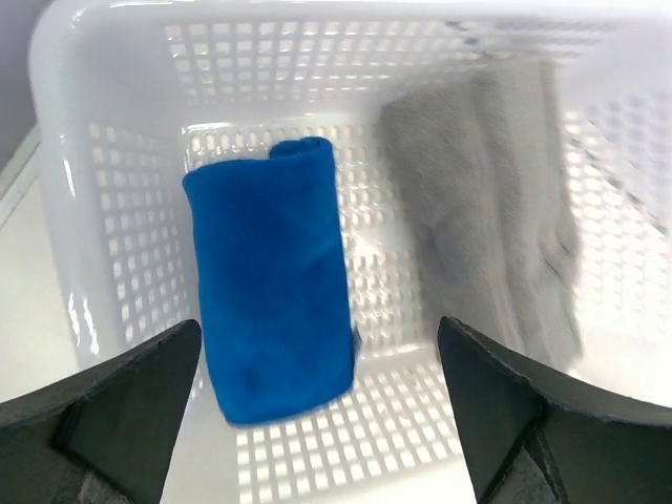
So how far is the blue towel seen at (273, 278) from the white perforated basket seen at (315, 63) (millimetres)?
I get 122 millimetres.
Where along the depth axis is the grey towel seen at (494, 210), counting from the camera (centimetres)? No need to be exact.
Its depth is about 24 centimetres.
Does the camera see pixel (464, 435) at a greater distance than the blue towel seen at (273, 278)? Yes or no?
no
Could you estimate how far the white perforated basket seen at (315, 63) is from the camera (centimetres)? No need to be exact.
I'd say 23 centimetres.
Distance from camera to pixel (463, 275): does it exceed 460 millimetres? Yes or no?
no
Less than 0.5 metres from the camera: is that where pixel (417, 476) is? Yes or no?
yes
